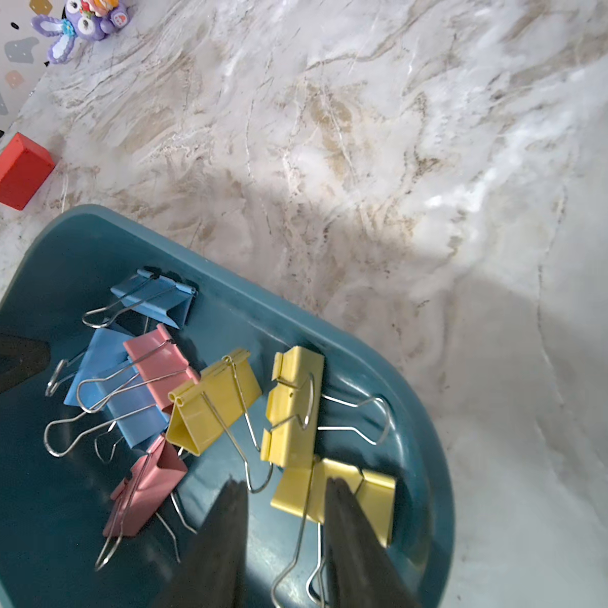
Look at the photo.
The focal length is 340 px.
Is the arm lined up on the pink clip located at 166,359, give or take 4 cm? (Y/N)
N
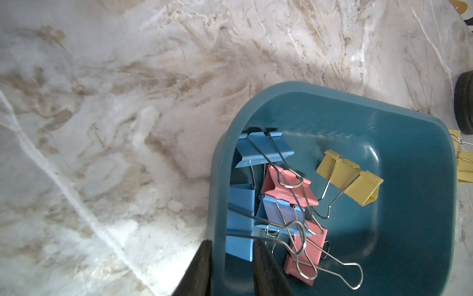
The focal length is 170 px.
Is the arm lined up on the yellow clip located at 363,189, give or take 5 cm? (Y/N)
N
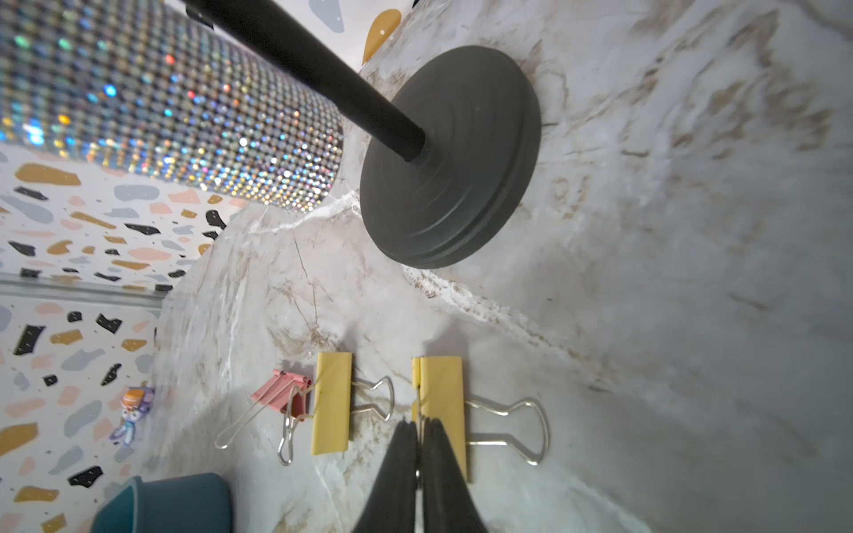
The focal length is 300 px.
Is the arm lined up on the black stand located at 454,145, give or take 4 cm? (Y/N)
N
